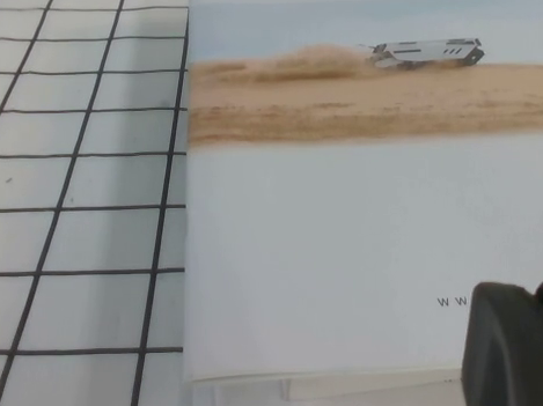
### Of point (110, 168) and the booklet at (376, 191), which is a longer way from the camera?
point (110, 168)

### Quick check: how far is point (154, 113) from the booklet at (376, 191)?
~17.1 cm

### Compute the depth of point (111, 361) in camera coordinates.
~26.7 cm

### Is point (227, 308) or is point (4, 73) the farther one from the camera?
point (4, 73)

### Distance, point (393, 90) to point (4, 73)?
~24.7 cm

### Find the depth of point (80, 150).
~36.4 cm

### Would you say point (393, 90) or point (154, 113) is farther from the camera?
point (154, 113)

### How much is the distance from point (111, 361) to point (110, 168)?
~11.8 cm

